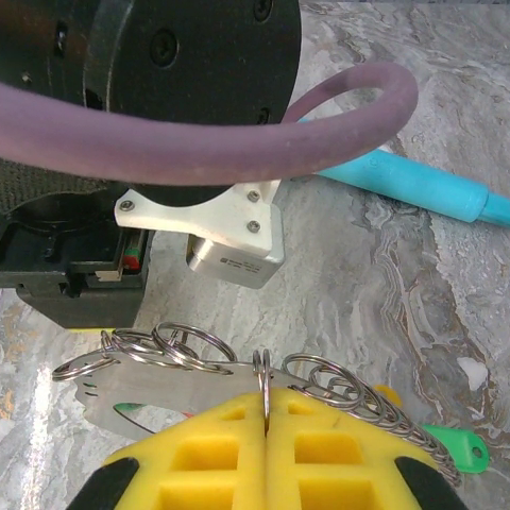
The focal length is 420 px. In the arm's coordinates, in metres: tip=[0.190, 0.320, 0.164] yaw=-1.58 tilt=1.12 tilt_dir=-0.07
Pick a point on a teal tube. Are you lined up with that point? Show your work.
Teal tube: pixel (381, 172)
Where the gripper would land if lowered straight down: (232, 507)
Gap right in the image: about 0.107 m
Gap up in the image: about 0.222 m
Image right, in the arm's axes = (cos(yaw), sin(yaw)) = (cos(-1.58), sin(-1.58)) = (-0.009, -1.000)
Image up, in the arm's axes = (-sin(yaw), cos(yaw)) = (1.000, -0.009)
Move = gap right * image right + gap up * image up = 0.107 * (-0.009, -1.000) + 0.222 * (1.000, -0.009) = (0.221, -0.109) m
Goal = tip + move = (0.190, 0.320) + (0.221, -0.109) = (0.411, 0.211) m
Length of the move = sqrt(0.221^2 + (-0.109)^2) = 0.246 m
Lined up (within 0.02 m)? 0.246 >= 0.02, so no
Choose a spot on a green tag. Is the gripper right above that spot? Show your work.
Green tag: pixel (466, 448)
Where the gripper would land if lowered straight down: (232, 507)
Gap right in the image: about 0.123 m
Gap up in the image: about 0.025 m
Image right, in the arm's axes = (cos(yaw), sin(yaw)) = (cos(-1.58), sin(-1.58)) = (-0.009, -1.000)
Image up, in the arm's axes = (-sin(yaw), cos(yaw)) = (1.000, -0.009)
Move = gap right * image right + gap up * image up = 0.123 * (-0.009, -1.000) + 0.025 * (1.000, -0.009) = (0.024, -0.123) m
Goal = tip + move = (0.190, 0.320) + (0.024, -0.123) = (0.214, 0.197) m
Length of the move = sqrt(0.024^2 + (-0.123)^2) = 0.125 m
Lined up (within 0.02 m)? 0.125 >= 0.02, so no
